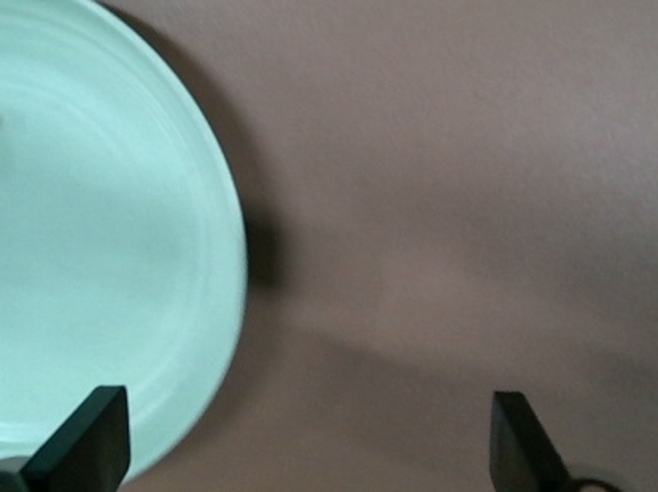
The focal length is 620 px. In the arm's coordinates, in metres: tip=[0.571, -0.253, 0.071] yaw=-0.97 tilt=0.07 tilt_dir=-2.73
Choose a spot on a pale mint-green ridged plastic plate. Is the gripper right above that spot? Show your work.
Pale mint-green ridged plastic plate: at (78, 267)
Spot straight below the gripper: (326, 316)
Error right in the picture ≈ -0.094 m
Error up in the picture ≈ 0.022 m
Picture right, in the arm's axes = (cos(yaw), sin(yaw)) = (cos(-0.97), sin(-0.97)) = (0.565, -0.825)
Picture up, in the arm's axes = (-sin(yaw), cos(yaw)) = (0.825, 0.565)
Move = error right × picture right + error up × picture up = -0.094 × (0.565, -0.825) + 0.022 × (0.825, 0.565) = (-0.035, 0.090) m
Target = tip + move = (0.571, -0.253) + (-0.035, 0.090) = (0.536, -0.163) m
Length of the move = √((-0.035)² + 0.090²) = 0.097 m
Lined up (within 0.02 m)? 0.097 ≥ 0.02, so no
